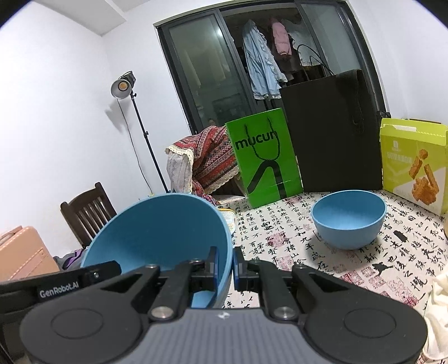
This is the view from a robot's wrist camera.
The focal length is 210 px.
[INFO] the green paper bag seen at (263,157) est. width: 18.0cm.
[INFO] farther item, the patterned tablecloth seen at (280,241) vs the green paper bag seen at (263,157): The green paper bag.
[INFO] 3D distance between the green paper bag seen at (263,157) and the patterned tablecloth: 26.7cm.
